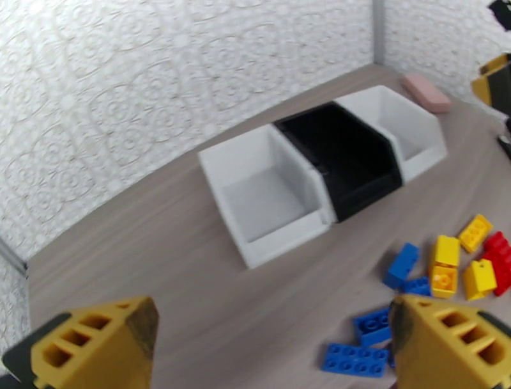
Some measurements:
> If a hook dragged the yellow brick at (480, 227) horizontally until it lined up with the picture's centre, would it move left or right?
Left.
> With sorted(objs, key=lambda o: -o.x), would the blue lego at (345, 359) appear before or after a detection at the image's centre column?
Before.
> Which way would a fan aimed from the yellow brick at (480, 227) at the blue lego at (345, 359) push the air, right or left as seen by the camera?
Left.
